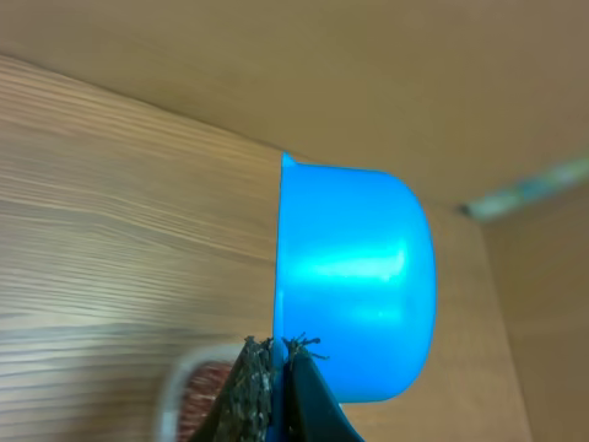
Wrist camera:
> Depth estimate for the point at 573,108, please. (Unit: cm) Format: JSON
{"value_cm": 49.4}
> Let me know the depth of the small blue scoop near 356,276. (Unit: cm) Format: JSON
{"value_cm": 10.6}
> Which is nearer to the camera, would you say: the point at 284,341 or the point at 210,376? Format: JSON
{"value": "point at 284,341"}
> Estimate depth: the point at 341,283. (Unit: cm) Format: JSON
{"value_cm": 10.5}
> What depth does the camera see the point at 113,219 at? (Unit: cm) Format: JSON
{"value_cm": 39.1}
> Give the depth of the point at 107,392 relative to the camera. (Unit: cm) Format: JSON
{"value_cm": 33.2}
